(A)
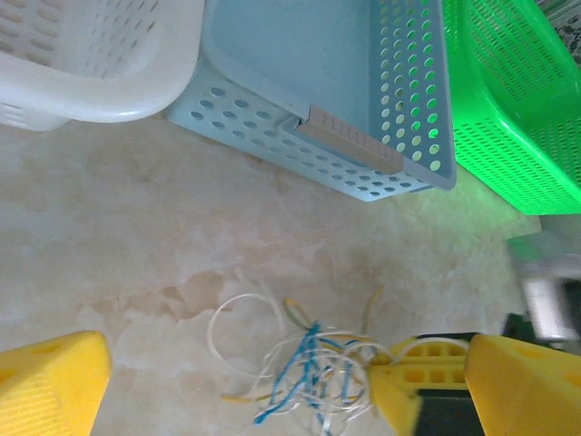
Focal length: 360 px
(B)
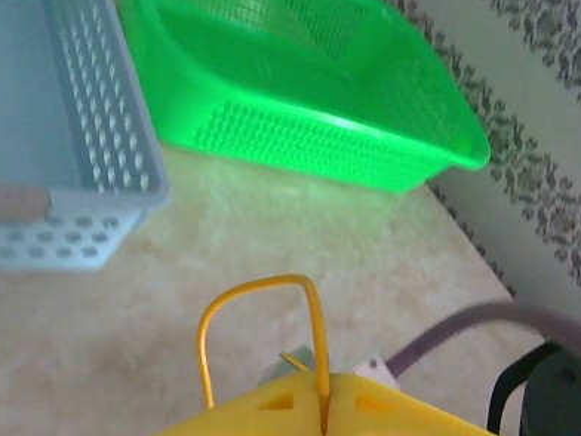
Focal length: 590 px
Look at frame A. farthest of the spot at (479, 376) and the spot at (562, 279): the spot at (562, 279)
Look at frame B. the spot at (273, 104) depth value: 40.3 cm
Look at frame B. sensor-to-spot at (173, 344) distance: 35.8 cm
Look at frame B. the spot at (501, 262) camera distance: 70.4 cm
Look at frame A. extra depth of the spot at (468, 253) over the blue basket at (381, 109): 7.1 cm
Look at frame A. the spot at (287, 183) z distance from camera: 28.0 cm
